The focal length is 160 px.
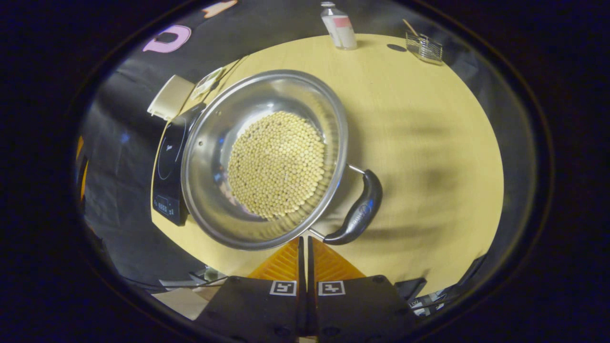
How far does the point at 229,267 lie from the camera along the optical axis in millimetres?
249

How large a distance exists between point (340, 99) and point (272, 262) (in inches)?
10.51

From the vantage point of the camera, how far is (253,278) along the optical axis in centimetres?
6.6

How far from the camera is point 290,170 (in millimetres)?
227

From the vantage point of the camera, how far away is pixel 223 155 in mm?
267

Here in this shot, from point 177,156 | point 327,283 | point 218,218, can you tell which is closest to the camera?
point 327,283

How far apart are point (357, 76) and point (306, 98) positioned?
0.444ft

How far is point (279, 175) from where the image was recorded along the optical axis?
0.231 metres

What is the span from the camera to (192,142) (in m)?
0.220

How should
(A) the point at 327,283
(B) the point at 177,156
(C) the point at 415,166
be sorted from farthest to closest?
(B) the point at 177,156 > (C) the point at 415,166 > (A) the point at 327,283

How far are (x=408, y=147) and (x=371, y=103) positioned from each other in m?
0.099

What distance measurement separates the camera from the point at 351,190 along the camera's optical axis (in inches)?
7.70

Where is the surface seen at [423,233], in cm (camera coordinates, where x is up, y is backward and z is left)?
(-9.0, -14.8, -16.2)

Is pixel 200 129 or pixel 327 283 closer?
pixel 327 283

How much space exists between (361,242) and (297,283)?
14.0 cm

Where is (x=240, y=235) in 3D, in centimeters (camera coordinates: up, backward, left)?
(-9.5, -18.6, 9.2)

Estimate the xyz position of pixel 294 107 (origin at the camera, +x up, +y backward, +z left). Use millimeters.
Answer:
(127, -229, 18)

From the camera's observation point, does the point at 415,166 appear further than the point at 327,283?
Yes

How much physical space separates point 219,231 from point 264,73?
0.288m

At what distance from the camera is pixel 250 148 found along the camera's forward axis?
255 millimetres

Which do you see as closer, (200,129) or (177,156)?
(200,129)

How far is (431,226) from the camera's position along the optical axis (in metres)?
0.146

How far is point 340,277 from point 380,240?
12.3cm
